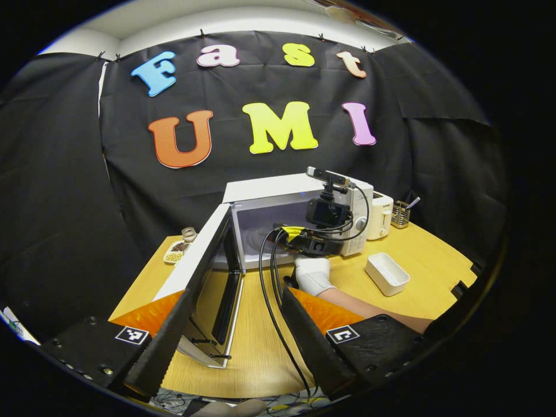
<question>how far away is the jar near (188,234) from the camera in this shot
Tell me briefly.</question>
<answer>The estimated depth of the jar near (188,234) from the camera is 325mm.</answer>
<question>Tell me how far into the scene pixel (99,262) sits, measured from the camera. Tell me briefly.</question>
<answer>In camera coordinates, pixel (99,262) has a depth of 487mm.</answer>
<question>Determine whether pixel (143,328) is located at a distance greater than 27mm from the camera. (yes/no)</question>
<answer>yes</answer>
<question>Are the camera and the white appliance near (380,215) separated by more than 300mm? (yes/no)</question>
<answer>yes</answer>
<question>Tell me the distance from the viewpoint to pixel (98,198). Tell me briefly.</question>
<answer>In camera coordinates, pixel (98,198) has a depth of 509mm.</answer>
